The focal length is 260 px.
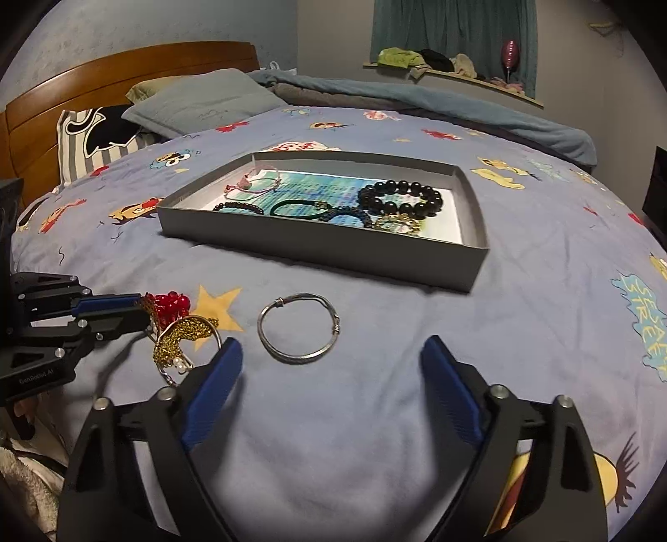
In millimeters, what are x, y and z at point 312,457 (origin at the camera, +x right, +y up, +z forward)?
(-7, -79, 90)

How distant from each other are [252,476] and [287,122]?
0.847 m

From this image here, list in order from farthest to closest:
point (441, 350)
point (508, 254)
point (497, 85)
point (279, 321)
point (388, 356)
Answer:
point (497, 85) > point (508, 254) > point (279, 321) > point (388, 356) > point (441, 350)

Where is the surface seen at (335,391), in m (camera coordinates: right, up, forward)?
(0.003, -0.056, 0.113)

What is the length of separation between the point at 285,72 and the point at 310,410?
1.529m

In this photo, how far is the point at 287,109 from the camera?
0.925m

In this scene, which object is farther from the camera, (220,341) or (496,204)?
(496,204)

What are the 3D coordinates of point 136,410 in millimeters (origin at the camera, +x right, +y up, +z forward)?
(-67, -47, 60)

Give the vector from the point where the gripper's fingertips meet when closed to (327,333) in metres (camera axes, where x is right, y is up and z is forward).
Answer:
(-0.003, 0.004, 0.010)

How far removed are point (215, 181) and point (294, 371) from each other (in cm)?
27.3

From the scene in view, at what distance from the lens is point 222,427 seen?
10.3 cm

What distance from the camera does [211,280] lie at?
0.569 feet

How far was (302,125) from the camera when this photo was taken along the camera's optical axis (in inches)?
26.82

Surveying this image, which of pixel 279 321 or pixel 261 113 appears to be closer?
pixel 279 321

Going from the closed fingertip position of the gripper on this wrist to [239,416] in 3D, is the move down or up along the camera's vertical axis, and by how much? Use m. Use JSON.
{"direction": "down", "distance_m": 0.034}

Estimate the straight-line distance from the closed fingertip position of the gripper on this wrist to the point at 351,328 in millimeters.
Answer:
16

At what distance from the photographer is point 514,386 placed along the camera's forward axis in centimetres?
9.5

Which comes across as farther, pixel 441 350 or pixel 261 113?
pixel 261 113

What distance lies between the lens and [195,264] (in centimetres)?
18.6

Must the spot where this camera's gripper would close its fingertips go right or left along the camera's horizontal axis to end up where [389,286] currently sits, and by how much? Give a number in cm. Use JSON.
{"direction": "right", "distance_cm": 3.7}

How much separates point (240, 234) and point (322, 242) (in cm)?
6.7

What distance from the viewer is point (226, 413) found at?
10.8cm

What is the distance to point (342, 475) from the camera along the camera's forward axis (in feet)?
0.273

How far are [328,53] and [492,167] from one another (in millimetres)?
2244

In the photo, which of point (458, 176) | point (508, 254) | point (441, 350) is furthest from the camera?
point (458, 176)

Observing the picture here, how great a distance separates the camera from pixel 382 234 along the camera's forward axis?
0.487 ft

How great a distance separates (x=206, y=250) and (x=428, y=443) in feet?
0.679
